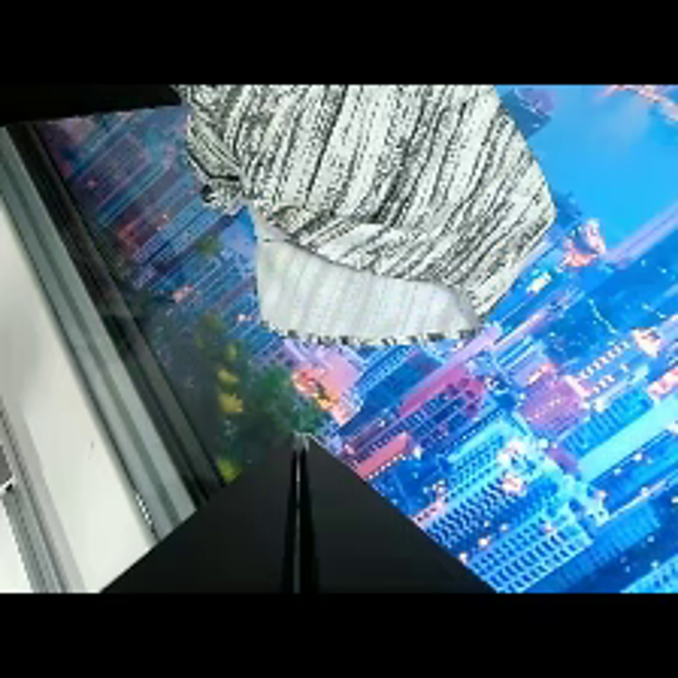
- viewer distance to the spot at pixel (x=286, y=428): 54 centimetres
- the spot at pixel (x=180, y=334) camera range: 61 centimetres
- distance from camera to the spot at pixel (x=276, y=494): 12 centimetres
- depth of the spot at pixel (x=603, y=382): 44 centimetres
